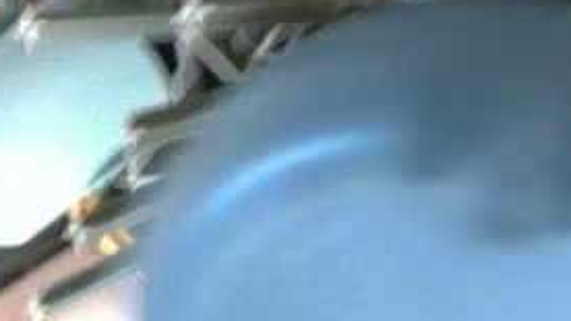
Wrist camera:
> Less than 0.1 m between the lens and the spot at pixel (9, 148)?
No.
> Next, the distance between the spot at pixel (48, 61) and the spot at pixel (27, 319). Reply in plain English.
That's roughly 0.110 m.
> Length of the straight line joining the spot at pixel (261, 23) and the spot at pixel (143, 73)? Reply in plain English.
~0.056 m
